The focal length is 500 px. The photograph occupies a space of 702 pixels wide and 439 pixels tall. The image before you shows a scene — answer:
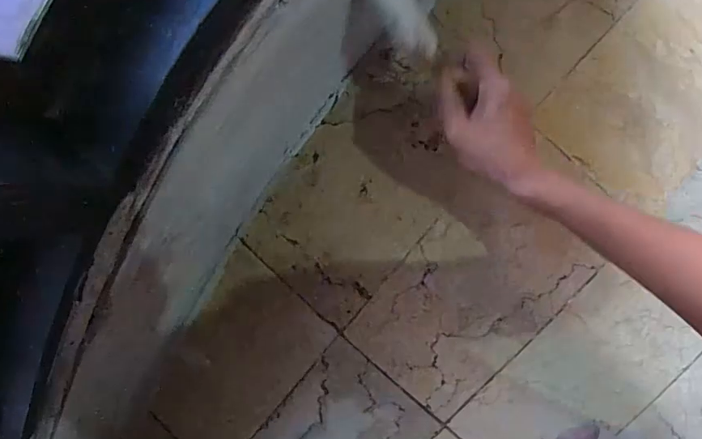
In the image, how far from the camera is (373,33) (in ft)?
1.579

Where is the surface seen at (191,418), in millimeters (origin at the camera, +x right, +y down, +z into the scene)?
(-217, 252, 594)

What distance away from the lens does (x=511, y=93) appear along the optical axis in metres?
0.359

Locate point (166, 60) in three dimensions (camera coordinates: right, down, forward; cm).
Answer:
(-12.9, -11.2, 31.7)

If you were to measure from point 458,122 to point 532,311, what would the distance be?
216 millimetres

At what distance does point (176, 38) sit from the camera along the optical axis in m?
0.313

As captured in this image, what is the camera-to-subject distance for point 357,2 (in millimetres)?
425

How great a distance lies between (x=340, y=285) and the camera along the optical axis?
0.528 metres

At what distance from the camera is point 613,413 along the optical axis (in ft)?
1.448

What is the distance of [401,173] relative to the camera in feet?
1.654

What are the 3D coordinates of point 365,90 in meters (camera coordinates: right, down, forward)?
(0.012, -0.135, 0.512)

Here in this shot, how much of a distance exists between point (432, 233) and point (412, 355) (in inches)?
5.12

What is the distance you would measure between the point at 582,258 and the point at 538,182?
0.503ft

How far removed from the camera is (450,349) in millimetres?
497

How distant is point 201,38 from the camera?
0.320 metres

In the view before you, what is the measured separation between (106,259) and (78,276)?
2.9cm
